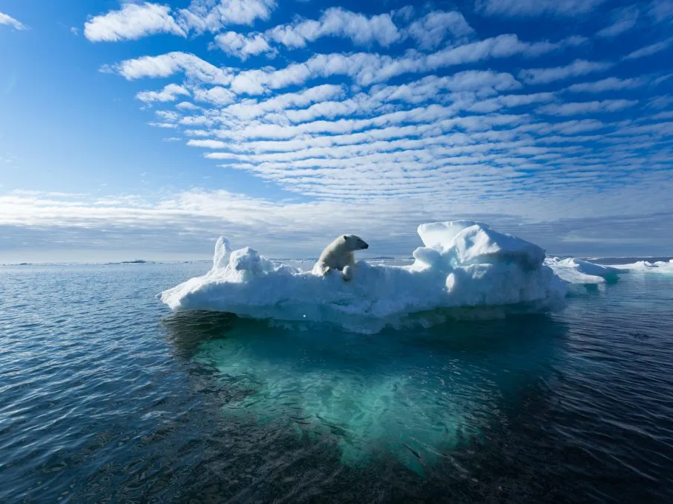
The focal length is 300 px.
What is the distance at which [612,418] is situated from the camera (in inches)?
264

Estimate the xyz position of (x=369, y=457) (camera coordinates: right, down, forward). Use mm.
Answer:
(622, 3841, 5616)

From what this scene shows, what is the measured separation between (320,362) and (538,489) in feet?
22.3

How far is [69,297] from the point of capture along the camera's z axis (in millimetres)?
30741

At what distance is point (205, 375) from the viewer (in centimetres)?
946

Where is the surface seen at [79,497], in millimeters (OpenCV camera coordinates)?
(-3991, 3839, 4707)

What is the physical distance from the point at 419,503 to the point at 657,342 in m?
14.7

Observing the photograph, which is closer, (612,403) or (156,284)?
(612,403)

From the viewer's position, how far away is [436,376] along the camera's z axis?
9192 millimetres

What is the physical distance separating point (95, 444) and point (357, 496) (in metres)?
5.29

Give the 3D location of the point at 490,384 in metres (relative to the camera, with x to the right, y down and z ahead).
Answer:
(4.42, 3.83, 8.66)

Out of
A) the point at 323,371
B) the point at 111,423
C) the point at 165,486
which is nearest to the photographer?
the point at 165,486

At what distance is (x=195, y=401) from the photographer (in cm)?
776

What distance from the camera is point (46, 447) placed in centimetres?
597

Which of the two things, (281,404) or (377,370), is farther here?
(377,370)

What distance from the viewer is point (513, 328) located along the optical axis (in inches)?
600

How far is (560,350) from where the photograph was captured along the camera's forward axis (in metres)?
11.5

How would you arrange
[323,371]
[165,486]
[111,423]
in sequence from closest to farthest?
1. [165,486]
2. [111,423]
3. [323,371]

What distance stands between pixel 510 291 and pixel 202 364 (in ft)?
50.1

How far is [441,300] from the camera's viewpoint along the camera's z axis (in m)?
15.2

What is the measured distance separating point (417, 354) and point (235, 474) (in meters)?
7.69

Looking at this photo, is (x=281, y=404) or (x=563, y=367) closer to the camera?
(x=281, y=404)

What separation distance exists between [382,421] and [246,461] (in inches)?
118
